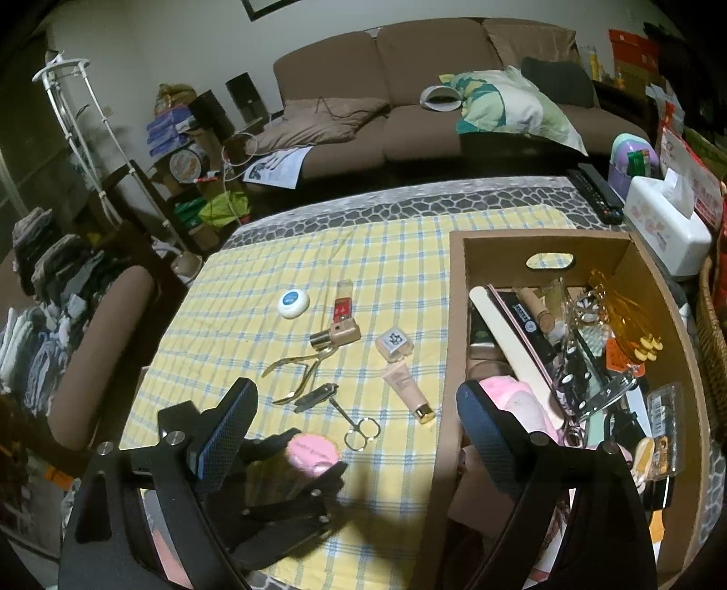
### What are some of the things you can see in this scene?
Sofa, pillows, checked cloth, open box, scissors, nail clippers, tube, tissue box, folded clothes

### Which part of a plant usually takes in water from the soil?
The roots

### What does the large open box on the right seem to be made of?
Brown cardboard

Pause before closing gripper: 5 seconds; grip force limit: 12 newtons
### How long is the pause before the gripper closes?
The pause before the gripper closes is 5 seconds.

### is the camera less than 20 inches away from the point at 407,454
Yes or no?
yes

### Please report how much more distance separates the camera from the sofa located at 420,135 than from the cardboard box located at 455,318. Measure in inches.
24.4

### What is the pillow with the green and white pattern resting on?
The green and white pillow is on the brown sofa.

